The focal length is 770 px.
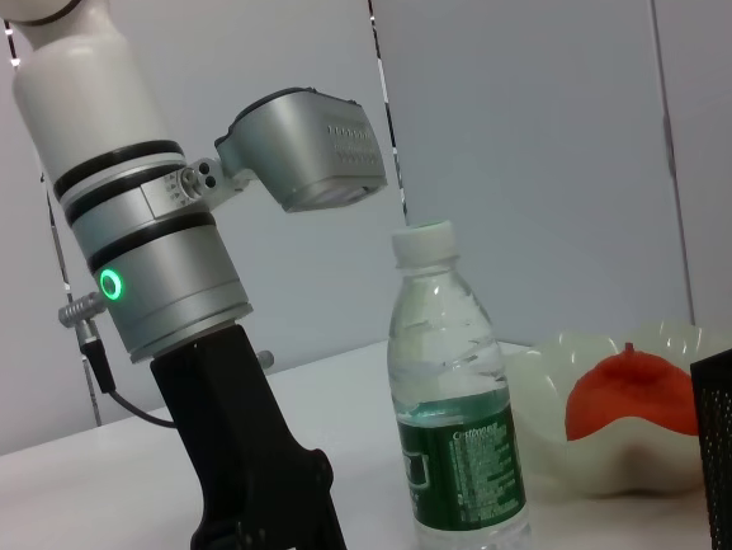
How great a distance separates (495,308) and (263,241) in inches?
10.85

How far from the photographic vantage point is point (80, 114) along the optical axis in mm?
331

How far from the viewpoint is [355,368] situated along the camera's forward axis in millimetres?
850

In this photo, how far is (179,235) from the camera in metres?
0.339

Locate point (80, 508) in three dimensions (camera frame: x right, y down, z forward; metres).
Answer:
(-0.214, 0.175, 0.582)

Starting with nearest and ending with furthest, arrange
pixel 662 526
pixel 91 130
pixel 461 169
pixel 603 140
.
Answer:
1. pixel 91 130
2. pixel 662 526
3. pixel 603 140
4. pixel 461 169

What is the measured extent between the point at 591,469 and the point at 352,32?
0.640 meters

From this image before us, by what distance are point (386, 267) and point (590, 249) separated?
0.309 metres

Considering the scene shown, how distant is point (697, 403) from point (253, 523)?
0.187m

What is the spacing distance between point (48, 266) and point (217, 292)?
53.3cm

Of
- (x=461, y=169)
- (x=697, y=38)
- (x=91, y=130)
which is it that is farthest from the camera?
(x=461, y=169)

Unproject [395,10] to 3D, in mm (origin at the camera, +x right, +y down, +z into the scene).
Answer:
(33, -303, 884)

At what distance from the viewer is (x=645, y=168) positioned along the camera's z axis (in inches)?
24.76

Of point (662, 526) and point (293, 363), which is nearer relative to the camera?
point (662, 526)

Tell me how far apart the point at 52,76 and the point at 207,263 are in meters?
0.102

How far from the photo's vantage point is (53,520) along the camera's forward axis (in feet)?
1.864

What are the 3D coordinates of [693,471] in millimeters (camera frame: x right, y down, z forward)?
(176, 106, 418)

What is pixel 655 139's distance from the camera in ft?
2.017

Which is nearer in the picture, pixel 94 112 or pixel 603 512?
pixel 94 112

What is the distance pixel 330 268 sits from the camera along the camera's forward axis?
0.925 meters

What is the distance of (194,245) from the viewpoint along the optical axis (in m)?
0.342

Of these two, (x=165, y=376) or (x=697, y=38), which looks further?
(x=697, y=38)

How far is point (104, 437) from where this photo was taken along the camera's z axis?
0.759 metres
